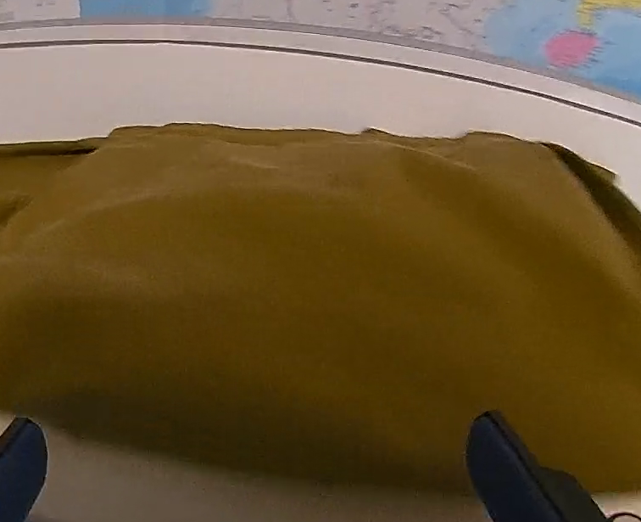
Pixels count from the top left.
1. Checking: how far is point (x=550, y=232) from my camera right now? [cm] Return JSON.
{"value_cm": 16.3}
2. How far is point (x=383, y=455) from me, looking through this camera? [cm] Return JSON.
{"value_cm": 12.9}
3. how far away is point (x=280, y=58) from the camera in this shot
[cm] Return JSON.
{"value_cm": 31.5}
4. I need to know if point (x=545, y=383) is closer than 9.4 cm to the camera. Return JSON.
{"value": false}
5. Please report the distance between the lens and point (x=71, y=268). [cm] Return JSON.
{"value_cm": 16.0}
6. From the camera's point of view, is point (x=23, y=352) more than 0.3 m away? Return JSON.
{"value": false}
